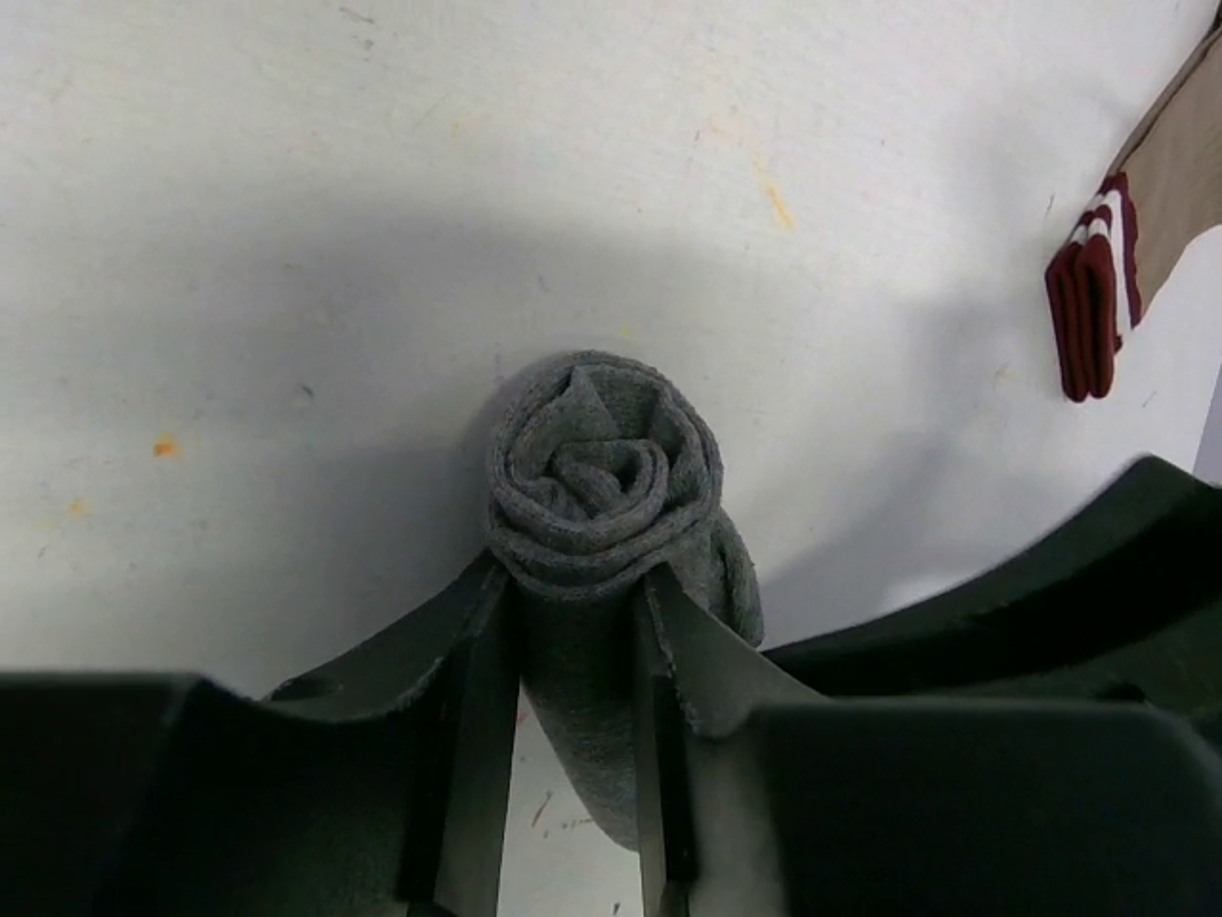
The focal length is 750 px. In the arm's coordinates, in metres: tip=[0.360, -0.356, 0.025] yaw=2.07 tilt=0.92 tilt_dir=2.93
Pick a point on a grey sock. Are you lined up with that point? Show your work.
Grey sock: pixel (604, 463)
Going straight down, the gripper lands at: (538, 534)
Error right in the picture ≈ -0.002 m
Error up in the picture ≈ 0.020 m
Picture right, in the arm's axes = (cos(yaw), sin(yaw)) = (cos(2.07), sin(2.07)) = (-0.479, 0.878)
Picture up, in the arm's axes = (-sin(yaw), cos(yaw)) = (-0.878, -0.479)
Move = error right · picture right + error up · picture up = -0.002 · (-0.479, 0.878) + 0.020 · (-0.878, -0.479) = (-0.017, -0.011) m
New position = tip + move = (0.360, -0.356) + (-0.017, -0.011) = (0.343, -0.367) m
Length of the move = √((-0.017)² + (-0.011)²) = 0.02025 m
Lined up (within 0.02 m)? 0.02025 ≥ 0.02, so no
